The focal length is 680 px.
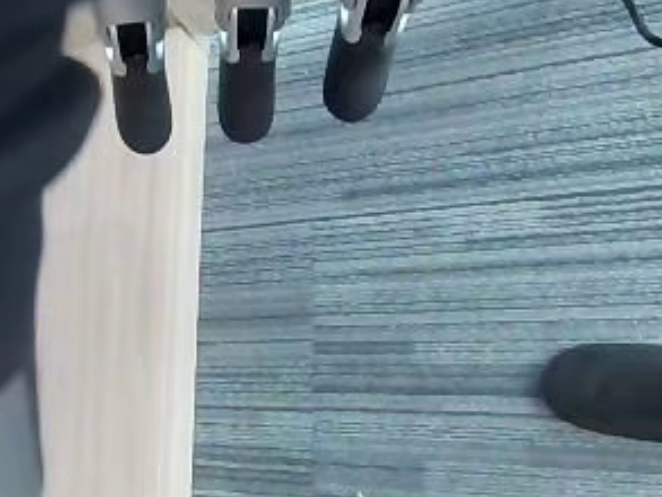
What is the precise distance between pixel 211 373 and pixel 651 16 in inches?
18.65

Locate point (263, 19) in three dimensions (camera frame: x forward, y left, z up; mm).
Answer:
(174, 17, 58)

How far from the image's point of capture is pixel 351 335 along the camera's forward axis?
62.8 centimetres

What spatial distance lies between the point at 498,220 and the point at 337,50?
46.7 cm

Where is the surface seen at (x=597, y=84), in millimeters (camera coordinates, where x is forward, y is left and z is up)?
(632, -208, 133)

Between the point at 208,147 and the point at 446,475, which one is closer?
the point at 446,475

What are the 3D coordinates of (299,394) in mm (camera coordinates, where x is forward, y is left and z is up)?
(625, 29, -131)

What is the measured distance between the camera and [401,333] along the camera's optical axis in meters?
0.62

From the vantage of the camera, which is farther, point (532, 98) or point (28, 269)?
point (532, 98)

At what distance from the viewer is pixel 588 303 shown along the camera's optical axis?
0.59m

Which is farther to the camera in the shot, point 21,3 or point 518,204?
point 518,204

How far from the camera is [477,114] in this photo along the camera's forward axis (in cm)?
64.9

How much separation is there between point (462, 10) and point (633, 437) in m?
0.39

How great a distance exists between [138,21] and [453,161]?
1.720 feet

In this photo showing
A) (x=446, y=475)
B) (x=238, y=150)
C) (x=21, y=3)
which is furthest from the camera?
(x=238, y=150)

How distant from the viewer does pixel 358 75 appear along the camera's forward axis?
7.09 inches

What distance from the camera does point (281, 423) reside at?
0.62m

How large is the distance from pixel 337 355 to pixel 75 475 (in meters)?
0.26

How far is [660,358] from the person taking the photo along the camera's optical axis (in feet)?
1.85

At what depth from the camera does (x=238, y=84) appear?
0.19 meters

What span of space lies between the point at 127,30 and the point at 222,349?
1.750ft

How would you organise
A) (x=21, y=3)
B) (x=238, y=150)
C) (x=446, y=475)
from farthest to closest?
(x=238, y=150), (x=446, y=475), (x=21, y=3)

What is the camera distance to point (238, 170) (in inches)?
27.27
